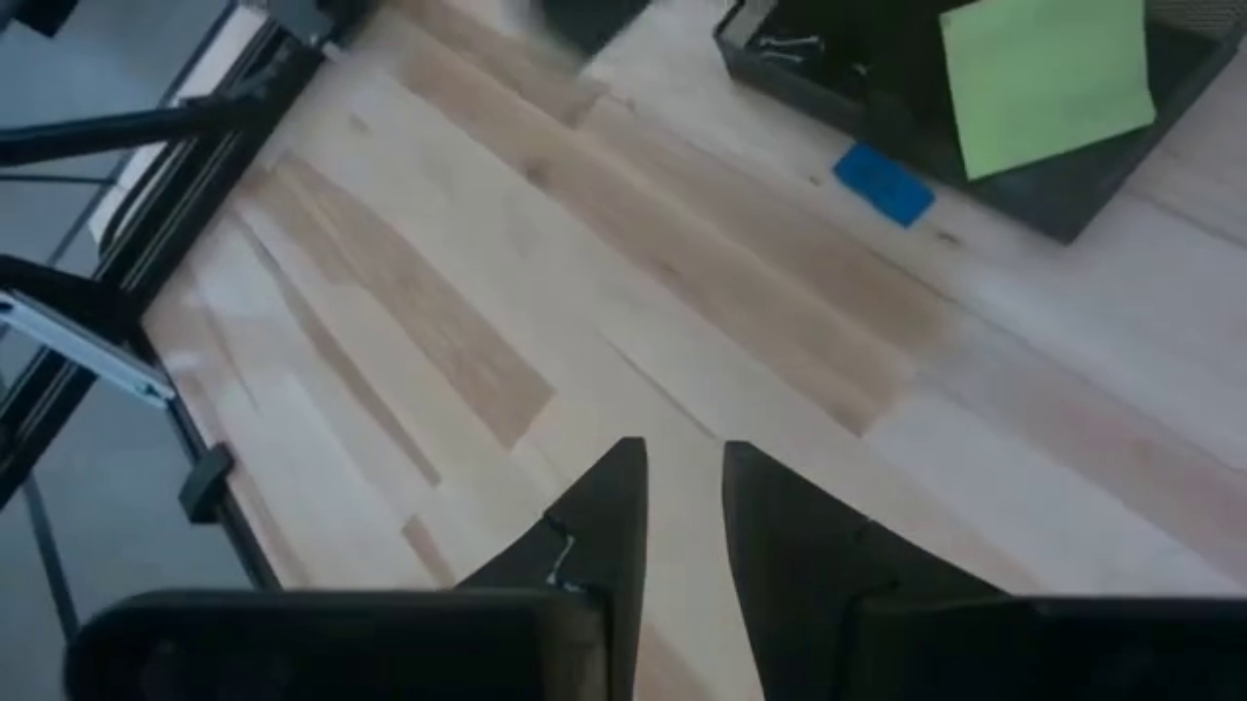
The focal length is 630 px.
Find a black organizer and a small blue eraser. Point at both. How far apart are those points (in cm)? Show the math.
Black organizer: at (1062, 201), depth ~ 28.2 cm
Small blue eraser: at (887, 185), depth ~ 32.3 cm
Gap across the image ~ 6.5 cm
Depth gap = 32.3 - 28.2 = 4.1 cm
Straight-line distance = sqrt(gap across the image**2 + depth gap**2) = sqrt(6.5**2 + 4.1**2) = 7.7 cm
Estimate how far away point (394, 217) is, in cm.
47.1
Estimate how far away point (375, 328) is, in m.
0.45
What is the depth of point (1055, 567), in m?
0.26
